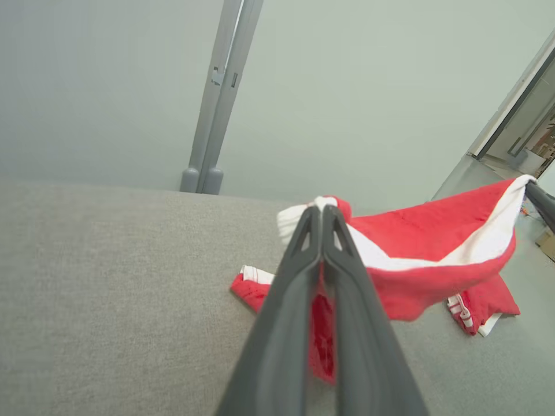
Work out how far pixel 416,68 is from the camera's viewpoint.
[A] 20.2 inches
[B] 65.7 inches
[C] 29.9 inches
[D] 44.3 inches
C
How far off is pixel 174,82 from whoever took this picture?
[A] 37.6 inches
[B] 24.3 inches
B
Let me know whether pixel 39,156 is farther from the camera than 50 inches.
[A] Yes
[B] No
B
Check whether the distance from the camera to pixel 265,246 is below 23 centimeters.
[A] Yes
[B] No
B
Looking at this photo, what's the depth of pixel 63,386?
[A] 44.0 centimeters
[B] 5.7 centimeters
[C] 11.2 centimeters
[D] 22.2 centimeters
D
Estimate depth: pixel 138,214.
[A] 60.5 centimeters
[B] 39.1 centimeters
B
